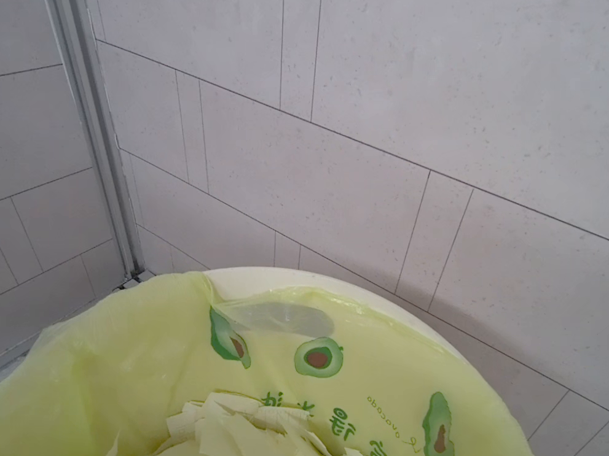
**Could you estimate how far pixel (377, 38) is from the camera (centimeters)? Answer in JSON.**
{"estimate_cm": 31.5}

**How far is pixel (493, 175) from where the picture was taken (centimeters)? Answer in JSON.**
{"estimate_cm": 30.1}

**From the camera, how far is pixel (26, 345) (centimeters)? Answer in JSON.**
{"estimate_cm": 60.0}

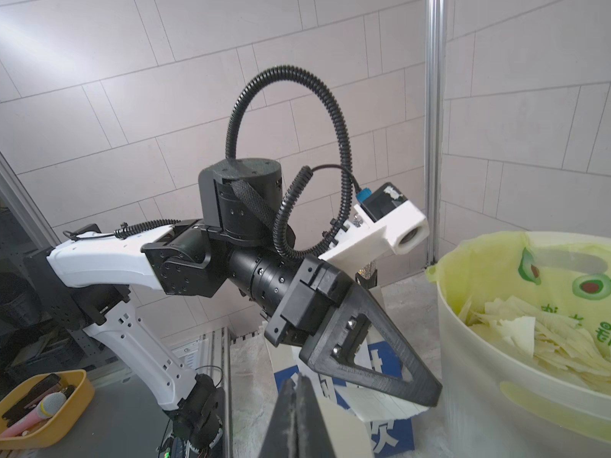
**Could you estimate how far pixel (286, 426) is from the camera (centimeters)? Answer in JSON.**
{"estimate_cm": 6.7}

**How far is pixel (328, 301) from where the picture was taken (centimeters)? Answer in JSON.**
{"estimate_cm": 19.8}

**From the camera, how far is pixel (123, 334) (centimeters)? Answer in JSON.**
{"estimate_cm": 38.3}

